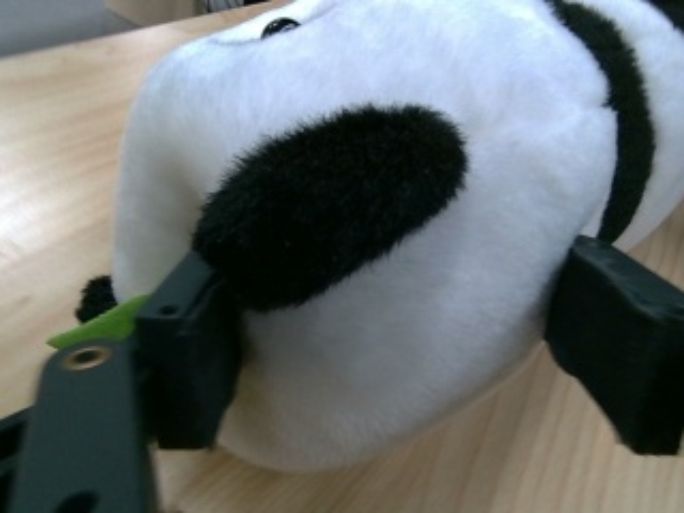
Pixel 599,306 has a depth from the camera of 7.7 centimetres.
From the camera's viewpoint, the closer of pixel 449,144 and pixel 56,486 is pixel 56,486.
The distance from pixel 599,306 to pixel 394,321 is 3.5 centimetres.
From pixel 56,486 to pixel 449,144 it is 7.6 centimetres.
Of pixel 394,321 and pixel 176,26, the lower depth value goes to pixel 394,321.
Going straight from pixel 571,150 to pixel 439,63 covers 3.0 centimetres.
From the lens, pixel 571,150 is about 8.1 centimetres away.
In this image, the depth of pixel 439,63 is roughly 8.9 centimetres.
